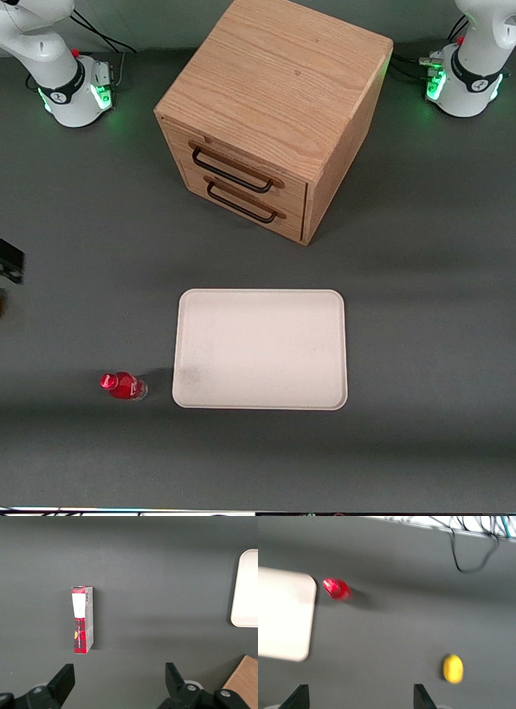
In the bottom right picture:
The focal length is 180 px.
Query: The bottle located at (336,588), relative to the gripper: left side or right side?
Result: left
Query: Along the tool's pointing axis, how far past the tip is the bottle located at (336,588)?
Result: 24 cm
